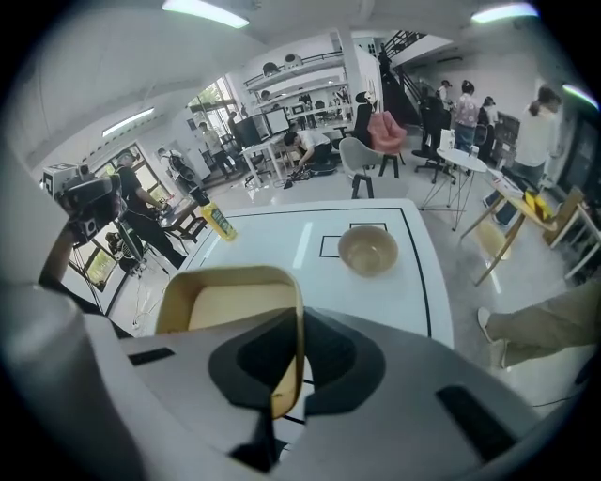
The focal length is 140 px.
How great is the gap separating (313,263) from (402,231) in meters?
0.244

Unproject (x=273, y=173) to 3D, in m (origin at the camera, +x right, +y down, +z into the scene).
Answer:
(-0.574, -1.466, 2.975)

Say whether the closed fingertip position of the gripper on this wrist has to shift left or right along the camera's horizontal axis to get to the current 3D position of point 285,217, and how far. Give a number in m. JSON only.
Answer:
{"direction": "left", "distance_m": 0.042}

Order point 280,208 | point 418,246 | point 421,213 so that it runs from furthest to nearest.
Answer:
point 421,213, point 280,208, point 418,246

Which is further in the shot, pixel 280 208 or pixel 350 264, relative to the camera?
pixel 280 208

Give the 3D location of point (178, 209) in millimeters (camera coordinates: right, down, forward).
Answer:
(-1427, -344, 1368)

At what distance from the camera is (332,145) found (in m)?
2.190

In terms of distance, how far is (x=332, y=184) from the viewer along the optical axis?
2.049 m

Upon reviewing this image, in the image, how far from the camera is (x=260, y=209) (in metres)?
0.548

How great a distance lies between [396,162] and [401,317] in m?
1.264

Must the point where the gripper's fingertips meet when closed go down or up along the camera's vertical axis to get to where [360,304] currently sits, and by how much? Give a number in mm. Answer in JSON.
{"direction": "down", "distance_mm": 73}

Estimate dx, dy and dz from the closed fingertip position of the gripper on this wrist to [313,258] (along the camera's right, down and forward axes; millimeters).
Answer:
(40, -5, 235)

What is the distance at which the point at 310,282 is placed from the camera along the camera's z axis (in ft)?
0.999

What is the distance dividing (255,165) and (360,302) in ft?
11.239

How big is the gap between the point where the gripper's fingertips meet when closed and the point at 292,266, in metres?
0.237

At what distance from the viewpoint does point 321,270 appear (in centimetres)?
31.6

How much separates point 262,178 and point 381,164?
256.6cm

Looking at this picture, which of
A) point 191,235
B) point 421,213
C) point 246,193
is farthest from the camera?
point 246,193

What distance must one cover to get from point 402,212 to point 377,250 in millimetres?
171

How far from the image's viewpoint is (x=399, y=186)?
3.167 feet

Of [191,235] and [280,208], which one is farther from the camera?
[191,235]

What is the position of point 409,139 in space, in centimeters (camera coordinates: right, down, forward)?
(248.6, -224.3, 232.3)

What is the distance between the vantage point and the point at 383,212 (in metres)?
0.372

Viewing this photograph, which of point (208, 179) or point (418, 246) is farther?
point (208, 179)

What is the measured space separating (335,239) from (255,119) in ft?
8.619

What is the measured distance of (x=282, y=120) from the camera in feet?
7.107

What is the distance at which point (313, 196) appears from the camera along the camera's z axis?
6.469ft
